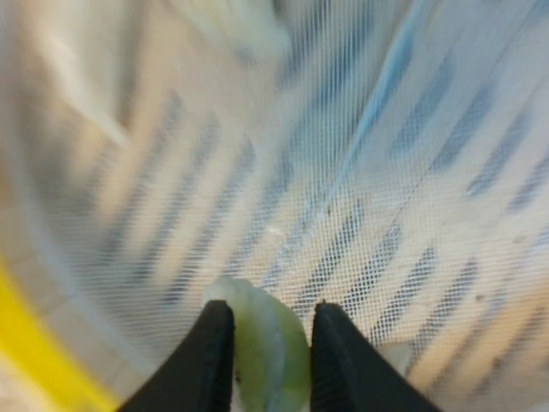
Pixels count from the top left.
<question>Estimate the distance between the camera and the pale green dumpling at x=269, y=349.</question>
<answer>around 11.1 centimetres</answer>
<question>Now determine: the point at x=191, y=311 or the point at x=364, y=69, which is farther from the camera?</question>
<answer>the point at x=191, y=311</answer>
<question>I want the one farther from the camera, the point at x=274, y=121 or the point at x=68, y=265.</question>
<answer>the point at x=68, y=265</answer>
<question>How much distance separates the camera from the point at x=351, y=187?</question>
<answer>around 18.2 centimetres</answer>
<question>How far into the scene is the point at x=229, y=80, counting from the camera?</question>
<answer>around 17.1 centimetres</answer>
